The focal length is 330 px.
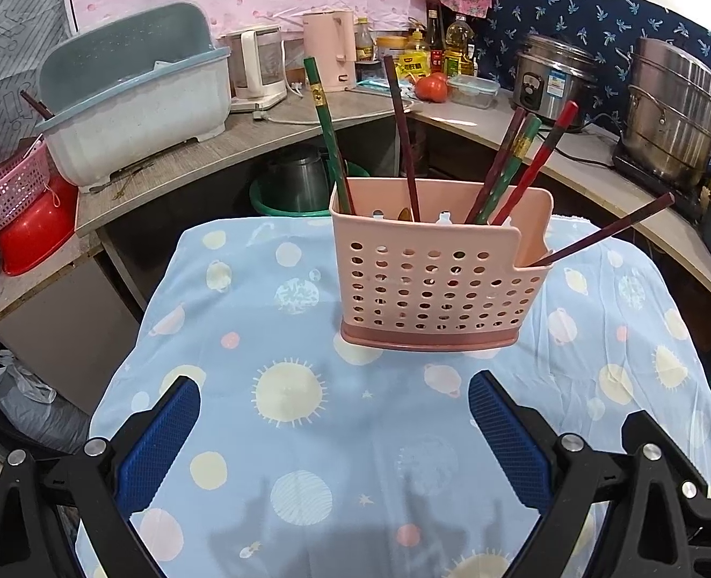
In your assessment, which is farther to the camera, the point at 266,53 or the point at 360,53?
the point at 360,53

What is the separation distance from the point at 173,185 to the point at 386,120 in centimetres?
57.7

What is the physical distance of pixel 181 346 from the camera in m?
0.31

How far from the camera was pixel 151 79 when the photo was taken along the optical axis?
0.41 metres

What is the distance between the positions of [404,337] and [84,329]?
0.66 meters

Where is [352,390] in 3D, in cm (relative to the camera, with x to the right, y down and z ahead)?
(-0.2, 9.0, 28.4)

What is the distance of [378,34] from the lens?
94.4 centimetres

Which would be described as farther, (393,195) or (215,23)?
(215,23)

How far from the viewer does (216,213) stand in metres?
0.92

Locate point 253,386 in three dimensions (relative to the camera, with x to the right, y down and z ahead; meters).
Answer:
(-0.093, 0.091, 0.286)

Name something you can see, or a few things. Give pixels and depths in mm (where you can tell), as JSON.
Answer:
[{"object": "dish rack", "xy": [132, 107], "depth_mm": 417}, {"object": "blue patterned tablecloth", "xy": [310, 446], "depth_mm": 251}, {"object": "pink perforated utensil holder", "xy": [439, 279], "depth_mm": 251}, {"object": "red bowl", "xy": [40, 230]}]

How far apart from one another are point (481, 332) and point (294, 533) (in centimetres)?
24.4

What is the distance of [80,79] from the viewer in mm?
425

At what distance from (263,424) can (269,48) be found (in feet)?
2.67

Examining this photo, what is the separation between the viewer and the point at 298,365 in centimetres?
30.2

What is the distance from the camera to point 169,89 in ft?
1.46

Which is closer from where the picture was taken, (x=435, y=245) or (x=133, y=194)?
(x=435, y=245)

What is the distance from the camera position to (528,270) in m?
0.24
